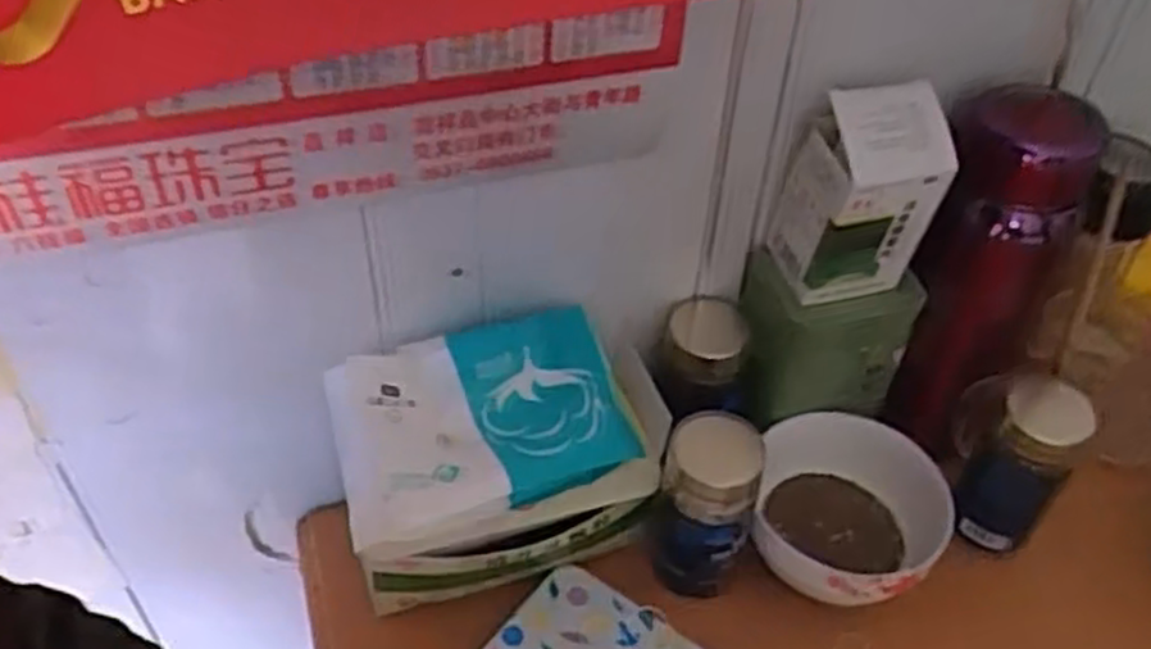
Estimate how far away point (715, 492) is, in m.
0.50
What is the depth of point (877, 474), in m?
0.54
